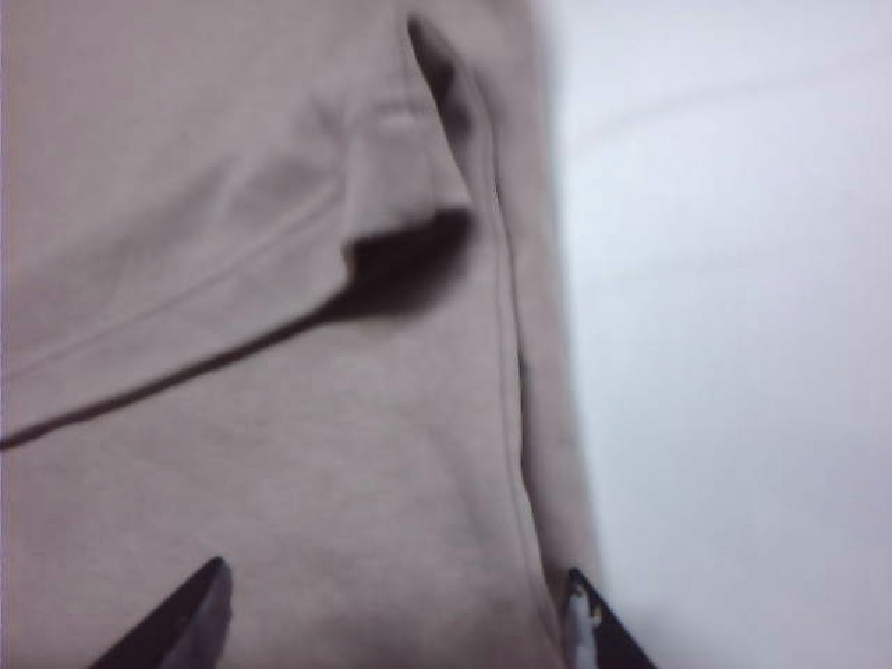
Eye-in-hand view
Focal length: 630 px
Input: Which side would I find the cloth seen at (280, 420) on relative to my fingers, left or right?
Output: Left.
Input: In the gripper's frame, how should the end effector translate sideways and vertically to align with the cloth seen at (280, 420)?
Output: Left by 3.6 cm; down by 2.0 cm.
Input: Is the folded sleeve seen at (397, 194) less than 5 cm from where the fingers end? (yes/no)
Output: No.
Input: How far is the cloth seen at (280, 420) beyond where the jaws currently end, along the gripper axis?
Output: 6.1 cm.
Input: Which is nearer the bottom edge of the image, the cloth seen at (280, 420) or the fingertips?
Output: The fingertips.
